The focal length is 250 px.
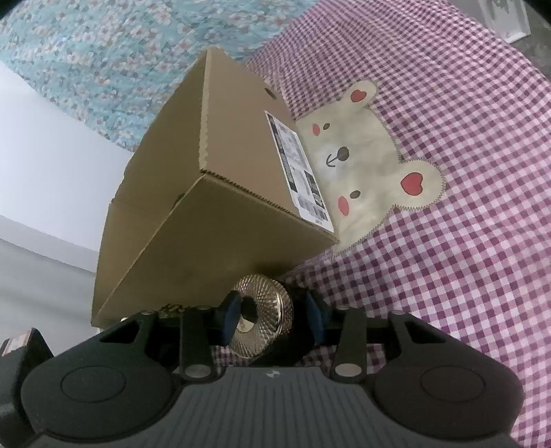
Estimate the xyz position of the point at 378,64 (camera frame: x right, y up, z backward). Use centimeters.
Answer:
(9.5, 15.3, -18.1)

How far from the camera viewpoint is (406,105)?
0.153 metres

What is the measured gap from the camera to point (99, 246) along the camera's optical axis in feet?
2.440

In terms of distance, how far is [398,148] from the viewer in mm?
151

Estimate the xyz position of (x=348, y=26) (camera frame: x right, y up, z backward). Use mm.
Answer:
(90, 250, -224)

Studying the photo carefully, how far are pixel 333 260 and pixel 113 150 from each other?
109.5 cm

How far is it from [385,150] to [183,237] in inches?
5.51

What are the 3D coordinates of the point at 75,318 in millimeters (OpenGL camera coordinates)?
(-863, -364, -841)

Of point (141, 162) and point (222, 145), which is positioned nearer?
point (222, 145)

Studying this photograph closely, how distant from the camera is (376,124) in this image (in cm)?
16.9

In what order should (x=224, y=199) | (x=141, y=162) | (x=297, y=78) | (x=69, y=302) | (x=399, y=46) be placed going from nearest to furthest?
(x=224, y=199) < (x=399, y=46) < (x=297, y=78) < (x=141, y=162) < (x=69, y=302)

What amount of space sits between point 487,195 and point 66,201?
1.028 meters

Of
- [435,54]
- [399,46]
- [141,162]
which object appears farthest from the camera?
[141,162]

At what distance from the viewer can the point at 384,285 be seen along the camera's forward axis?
13.4 centimetres

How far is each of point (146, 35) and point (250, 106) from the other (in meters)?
0.797

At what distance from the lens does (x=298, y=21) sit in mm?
304

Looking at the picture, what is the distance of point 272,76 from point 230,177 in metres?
0.282

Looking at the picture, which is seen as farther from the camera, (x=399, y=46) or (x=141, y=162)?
(x=141, y=162)

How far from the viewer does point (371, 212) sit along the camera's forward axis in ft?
0.507

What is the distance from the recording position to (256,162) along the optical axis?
5.32 inches

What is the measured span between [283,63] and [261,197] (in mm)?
289

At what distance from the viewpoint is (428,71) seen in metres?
0.143

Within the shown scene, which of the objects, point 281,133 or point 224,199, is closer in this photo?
point 224,199
